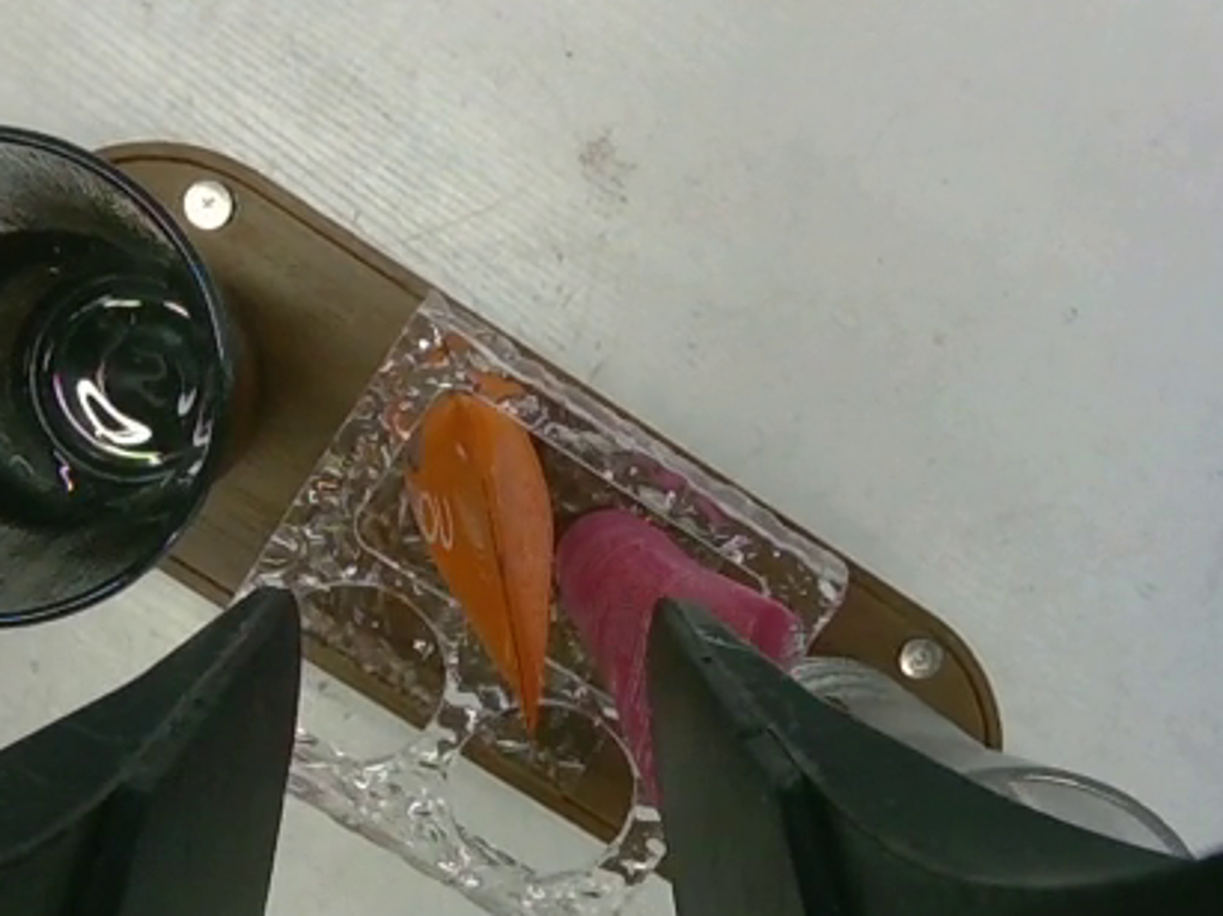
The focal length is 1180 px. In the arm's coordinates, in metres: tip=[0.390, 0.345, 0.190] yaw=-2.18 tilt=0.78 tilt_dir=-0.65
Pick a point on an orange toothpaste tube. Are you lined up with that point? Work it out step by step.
Orange toothpaste tube: pixel (489, 530)
Where the gripper would land, going straight down: (463, 586)
Gap right in the image ≈ 0.003 m
Gap up in the image ≈ 0.009 m
Image right, in the arm's axes = (cos(yaw), sin(yaw)) = (cos(-2.18), sin(-2.18)) = (-0.572, -0.820)
Image up, in the arm's axes = (-sin(yaw), cos(yaw)) = (0.820, -0.572)
Move = gap right × image right + gap up × image up = 0.003 × (-0.572, -0.820) + 0.009 × (0.820, -0.572) = (0.006, -0.008) m
Goal = tip + move = (0.390, 0.345) + (0.006, -0.008) = (0.396, 0.337) m
Length of the move = √(0.006² + (-0.008)²) = 0.010 m
Lined up (within 0.02 m)? 0.010 < 0.02, so yes
